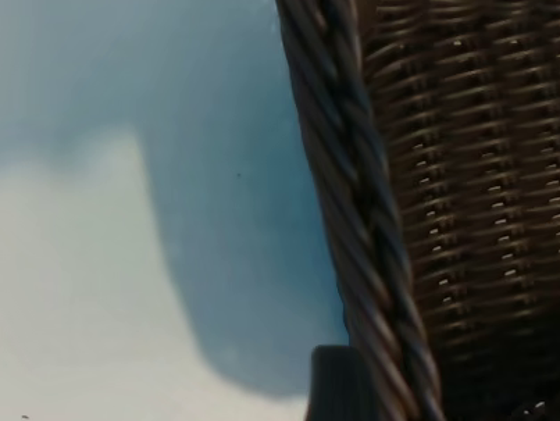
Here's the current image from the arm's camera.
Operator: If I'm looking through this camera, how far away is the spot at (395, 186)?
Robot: approximately 0.16 meters
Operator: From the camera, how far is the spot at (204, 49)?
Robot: approximately 0.15 meters
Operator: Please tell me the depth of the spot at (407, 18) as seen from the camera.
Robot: approximately 0.16 meters
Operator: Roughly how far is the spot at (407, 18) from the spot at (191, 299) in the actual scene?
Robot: approximately 0.08 meters
